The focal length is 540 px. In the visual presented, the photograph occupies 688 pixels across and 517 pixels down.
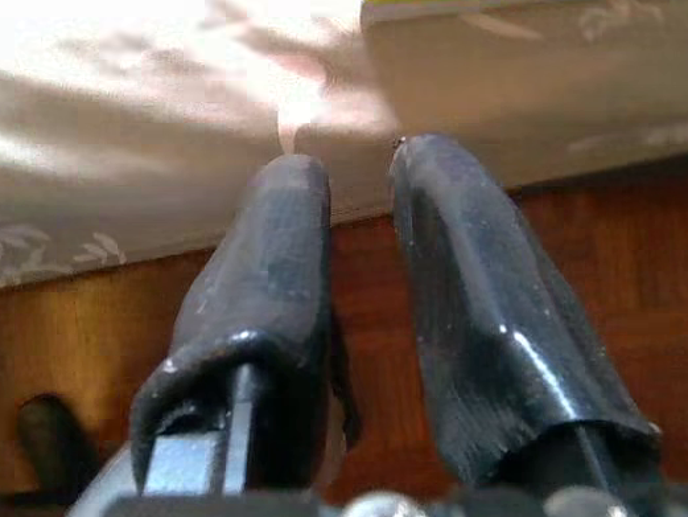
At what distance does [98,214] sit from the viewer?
12.32 inches

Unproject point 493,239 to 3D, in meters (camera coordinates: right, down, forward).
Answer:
(0.018, -0.002, 0.065)

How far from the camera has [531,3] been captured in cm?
23.2

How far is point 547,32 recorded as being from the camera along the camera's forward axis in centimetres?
24.0

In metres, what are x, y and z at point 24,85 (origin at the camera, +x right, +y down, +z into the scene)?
(-0.147, -0.079, 0.240)

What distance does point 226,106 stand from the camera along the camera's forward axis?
0.819 feet

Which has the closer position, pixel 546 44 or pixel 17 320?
pixel 546 44

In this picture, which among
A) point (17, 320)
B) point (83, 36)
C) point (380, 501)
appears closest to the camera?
point (380, 501)

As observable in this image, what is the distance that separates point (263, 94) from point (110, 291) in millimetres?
570

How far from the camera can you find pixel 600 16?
0.779ft

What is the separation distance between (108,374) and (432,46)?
0.660 meters

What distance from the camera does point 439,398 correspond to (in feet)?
0.240

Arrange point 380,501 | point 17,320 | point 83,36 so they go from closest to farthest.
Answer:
1. point 380,501
2. point 83,36
3. point 17,320

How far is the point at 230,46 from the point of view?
0.783 feet

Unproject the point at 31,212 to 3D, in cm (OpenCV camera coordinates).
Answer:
(-17.9, -2.6, 30.0)

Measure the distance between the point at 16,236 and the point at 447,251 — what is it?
337 millimetres

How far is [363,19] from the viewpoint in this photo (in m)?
0.234

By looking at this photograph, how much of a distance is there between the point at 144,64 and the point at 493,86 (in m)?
0.166

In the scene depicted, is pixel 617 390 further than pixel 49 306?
No

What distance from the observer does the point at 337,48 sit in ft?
0.788

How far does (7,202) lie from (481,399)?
0.298 metres

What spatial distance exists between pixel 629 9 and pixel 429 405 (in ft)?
0.790

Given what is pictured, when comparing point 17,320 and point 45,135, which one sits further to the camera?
point 17,320
